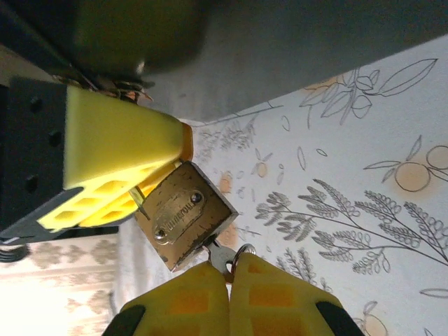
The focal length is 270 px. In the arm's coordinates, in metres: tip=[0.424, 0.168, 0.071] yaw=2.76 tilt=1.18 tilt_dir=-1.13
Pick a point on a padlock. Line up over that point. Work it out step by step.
Padlock: pixel (183, 217)
Where the gripper would land: (340, 260)
Offset right in the image: about -0.002 m
Offset up in the image: about 0.018 m
Image right, in the arm's axes = (cos(yaw), sin(yaw)) = (cos(2.76), sin(2.76)) = (-0.928, 0.372)
Image up, in the arm's axes = (-sin(yaw), cos(yaw)) = (-0.372, -0.928)
Move = offset right * image right + offset up * image up = -0.002 * (-0.928, 0.372) + 0.018 * (-0.372, -0.928) = (-0.005, -0.017) m
Goal = tip + move = (0.424, 0.168) + (-0.005, -0.017) = (0.419, 0.151) m
Distance to move = sqrt((-0.005)^2 + (-0.017)^2) = 0.018 m
Already lined up (within 0.02 m)? 0.018 < 0.02, so yes
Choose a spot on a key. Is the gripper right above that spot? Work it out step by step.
Key: pixel (222, 257)
Where the gripper would land: (340, 260)
Offset right in the image: about 0.005 m (measured parallel to the ground, though from here the point appears left of the landing spot)
Offset up in the image: about 0.005 m
Image right, in the arm's axes = (cos(yaw), sin(yaw)) = (cos(2.76), sin(2.76)) = (-0.928, 0.372)
Image up, in the arm's axes = (-sin(yaw), cos(yaw)) = (-0.372, -0.928)
Move = offset right * image right + offset up * image up = 0.005 * (-0.928, 0.372) + 0.005 * (-0.372, -0.928) = (-0.007, -0.003) m
Goal = tip + move = (0.424, 0.168) + (-0.007, -0.003) = (0.417, 0.165) m
Distance to move = sqrt((-0.007)^2 + (-0.003)^2) = 0.008 m
Lined up (within 0.02 m)? 0.008 < 0.02, so yes
